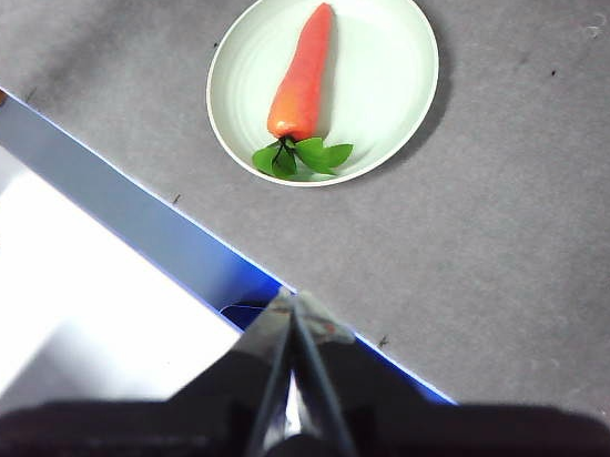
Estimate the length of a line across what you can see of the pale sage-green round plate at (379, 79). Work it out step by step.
Real size ≈ 20.0 cm
Edge pixels: (215, 133), (429, 26)
Size in the image = √((429 − 215)² + (133 − 26)²) = 239 px
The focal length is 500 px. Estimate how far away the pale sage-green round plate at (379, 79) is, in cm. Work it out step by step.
Distance from the camera = focal length × real size / size in the image = 500 × 20.0 / 239 = 41.8 cm
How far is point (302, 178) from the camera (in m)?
0.411
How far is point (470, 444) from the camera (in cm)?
5.3
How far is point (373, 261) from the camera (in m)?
0.390
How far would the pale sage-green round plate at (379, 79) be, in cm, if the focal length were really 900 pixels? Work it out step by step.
Distance from the camera = focal length × real size / size in the image = 900 × 20.0 / 239 = 75.3 cm
